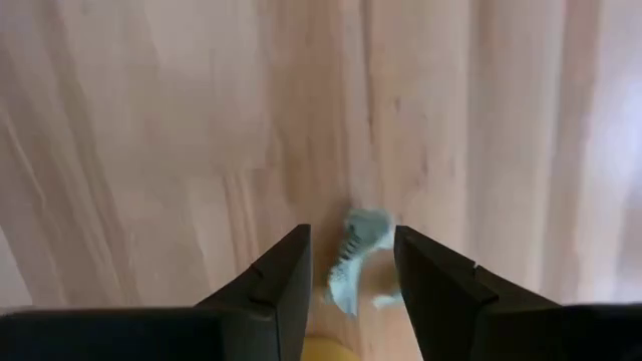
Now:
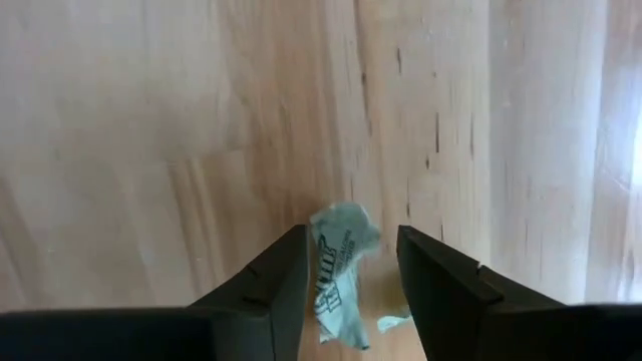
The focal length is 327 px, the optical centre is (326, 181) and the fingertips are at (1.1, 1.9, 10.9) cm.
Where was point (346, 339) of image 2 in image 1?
[349, 309]
